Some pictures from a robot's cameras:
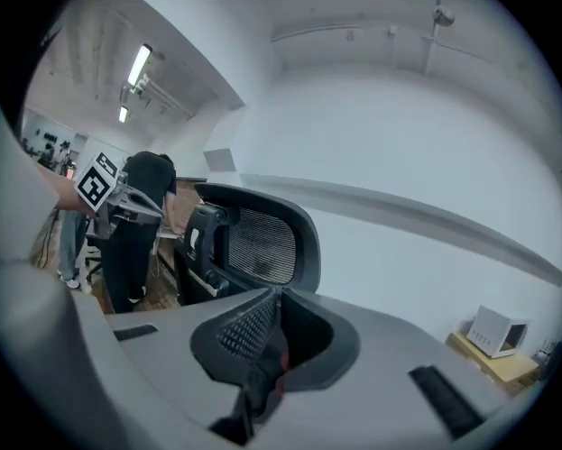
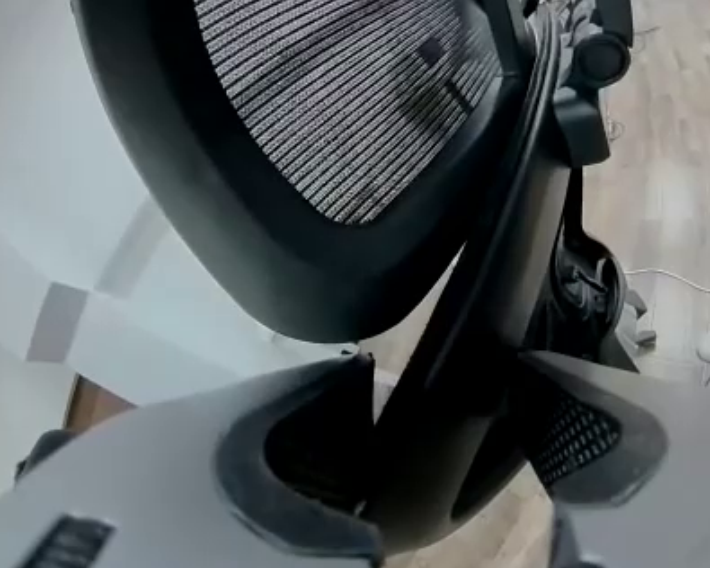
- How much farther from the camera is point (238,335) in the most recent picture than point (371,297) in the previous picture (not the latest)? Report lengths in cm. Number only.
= 91.9
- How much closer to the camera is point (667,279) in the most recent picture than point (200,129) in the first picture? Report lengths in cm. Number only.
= 126.4
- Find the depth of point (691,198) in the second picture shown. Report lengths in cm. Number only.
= 50.7
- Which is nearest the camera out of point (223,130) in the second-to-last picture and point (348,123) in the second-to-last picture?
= point (348,123) in the second-to-last picture
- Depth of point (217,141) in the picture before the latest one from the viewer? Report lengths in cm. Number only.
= 109.7
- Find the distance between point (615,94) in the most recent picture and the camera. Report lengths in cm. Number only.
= 86.1
